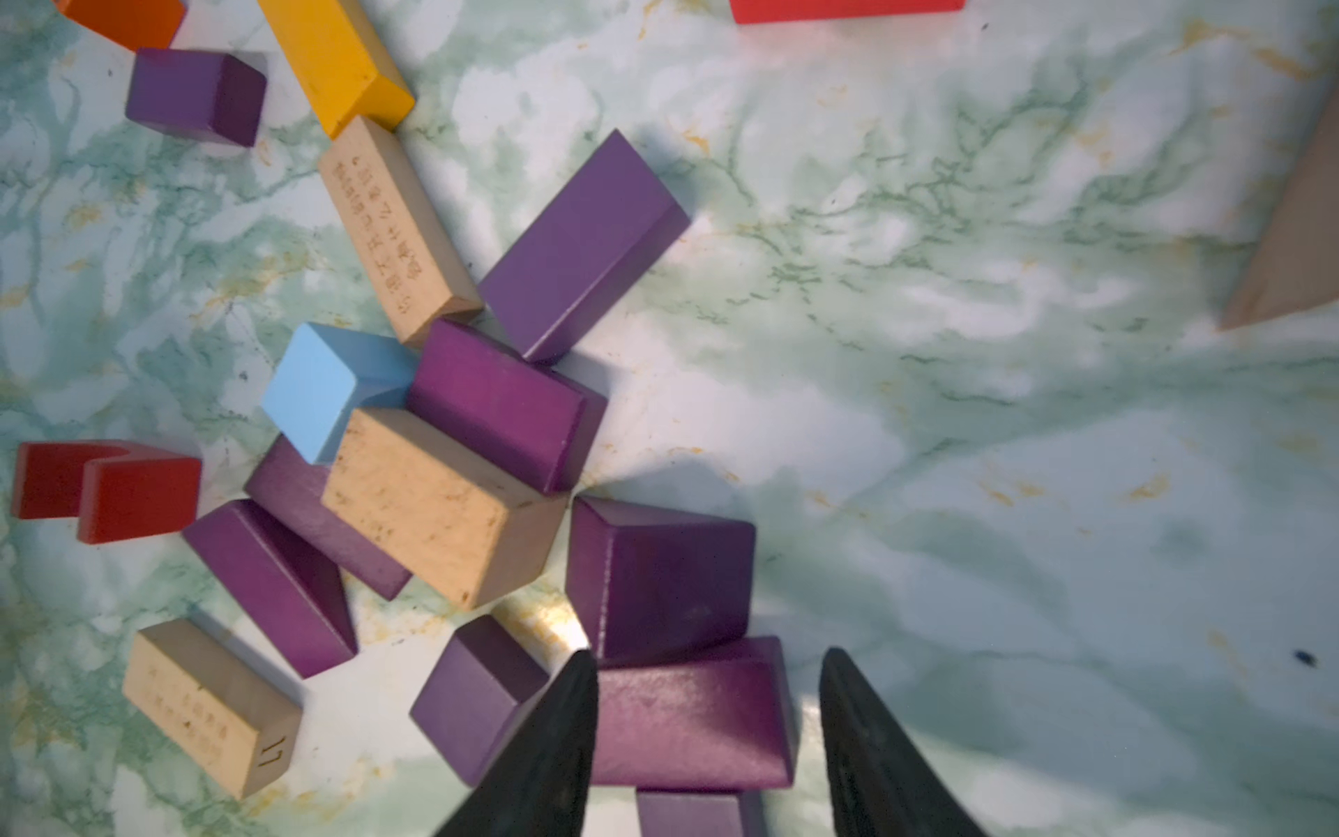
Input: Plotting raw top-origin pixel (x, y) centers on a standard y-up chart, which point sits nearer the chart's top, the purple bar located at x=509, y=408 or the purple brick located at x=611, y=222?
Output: the purple bar
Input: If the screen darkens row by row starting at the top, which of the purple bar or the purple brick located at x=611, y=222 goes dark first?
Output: the purple brick
